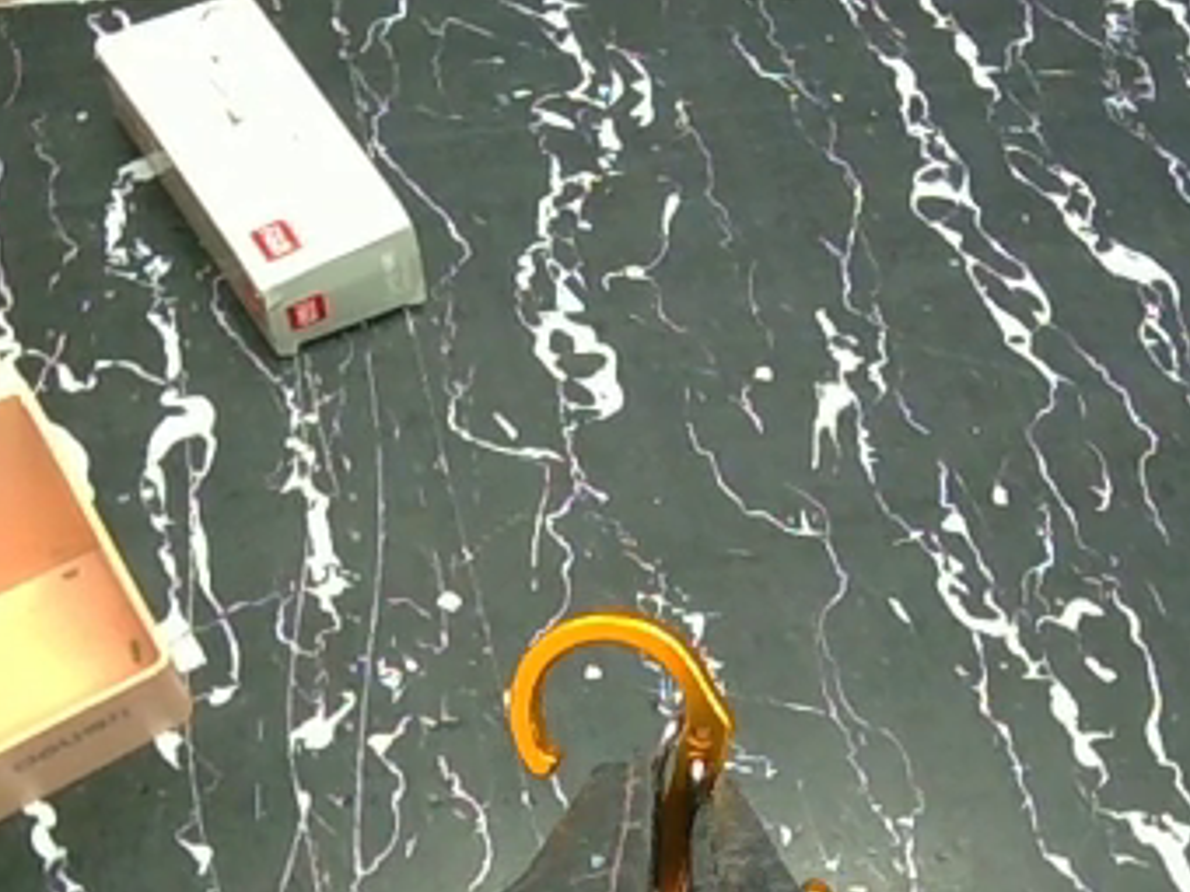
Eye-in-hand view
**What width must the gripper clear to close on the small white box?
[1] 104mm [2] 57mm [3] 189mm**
[2] 57mm

